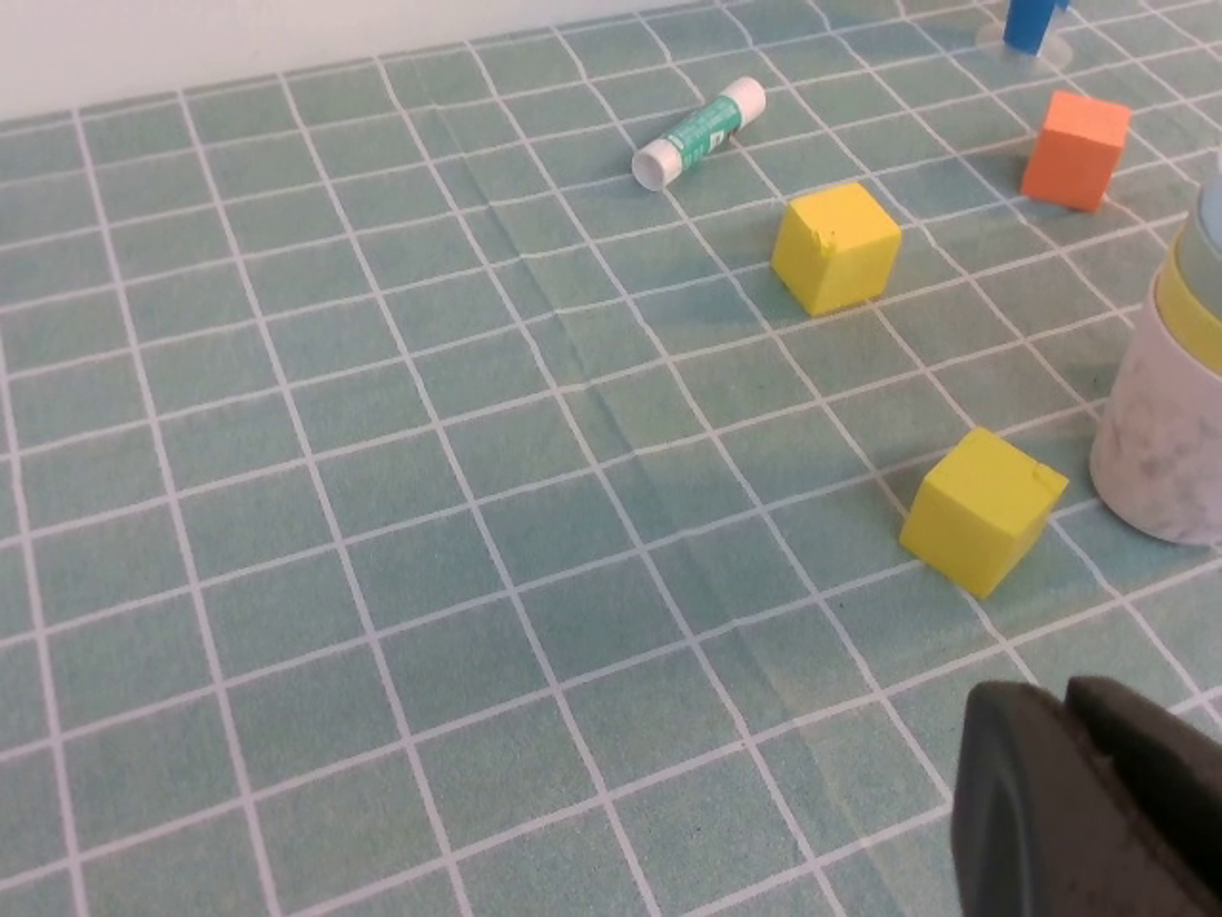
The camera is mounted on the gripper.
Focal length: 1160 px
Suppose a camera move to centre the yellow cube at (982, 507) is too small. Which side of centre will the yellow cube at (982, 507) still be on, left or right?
right
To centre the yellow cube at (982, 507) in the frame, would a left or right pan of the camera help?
right
